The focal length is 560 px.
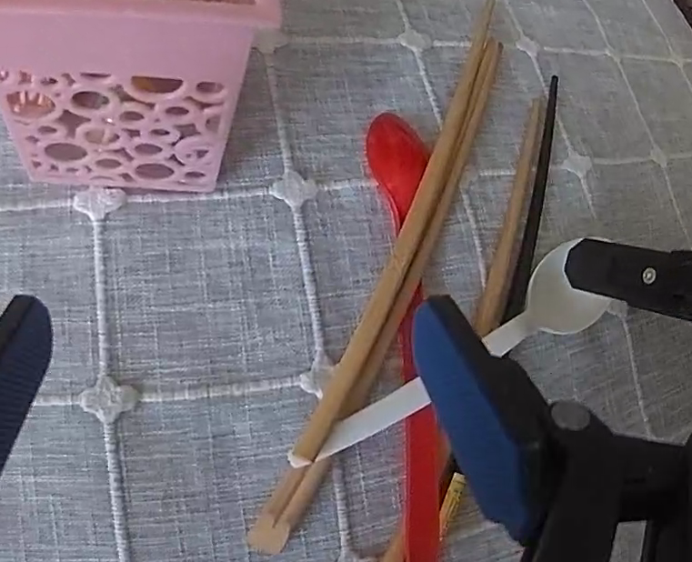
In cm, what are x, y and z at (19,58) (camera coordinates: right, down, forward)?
(-7.5, -5.0, 10.6)

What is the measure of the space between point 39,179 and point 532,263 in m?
0.196

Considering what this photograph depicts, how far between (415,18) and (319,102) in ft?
0.251

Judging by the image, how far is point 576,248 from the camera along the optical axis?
0.650ft

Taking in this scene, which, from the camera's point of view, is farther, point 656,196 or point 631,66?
point 631,66

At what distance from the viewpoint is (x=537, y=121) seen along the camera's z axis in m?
0.254

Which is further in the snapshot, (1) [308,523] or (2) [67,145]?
(1) [308,523]

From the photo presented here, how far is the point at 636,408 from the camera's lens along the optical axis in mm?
225

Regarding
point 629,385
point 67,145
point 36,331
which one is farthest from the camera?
point 629,385

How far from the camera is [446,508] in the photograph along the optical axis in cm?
18.3

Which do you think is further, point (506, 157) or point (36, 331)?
point (506, 157)

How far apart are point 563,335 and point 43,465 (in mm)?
199

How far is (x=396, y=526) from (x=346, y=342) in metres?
0.069

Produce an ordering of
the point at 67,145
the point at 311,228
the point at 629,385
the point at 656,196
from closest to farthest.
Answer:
the point at 67,145
the point at 311,228
the point at 629,385
the point at 656,196

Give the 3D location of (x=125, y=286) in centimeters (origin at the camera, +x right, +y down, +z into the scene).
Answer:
(-7.2, 0.3, 17.6)

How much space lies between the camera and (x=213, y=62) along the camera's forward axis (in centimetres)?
11.9

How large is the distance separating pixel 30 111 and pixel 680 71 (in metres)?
0.378

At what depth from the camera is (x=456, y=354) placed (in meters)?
0.102

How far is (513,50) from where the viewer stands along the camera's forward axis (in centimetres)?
26.5

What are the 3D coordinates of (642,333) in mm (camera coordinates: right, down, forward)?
(140, 31, 238)

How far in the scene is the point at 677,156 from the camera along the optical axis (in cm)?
28.4

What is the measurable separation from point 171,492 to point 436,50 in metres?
0.217

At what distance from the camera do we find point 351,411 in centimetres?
18.0
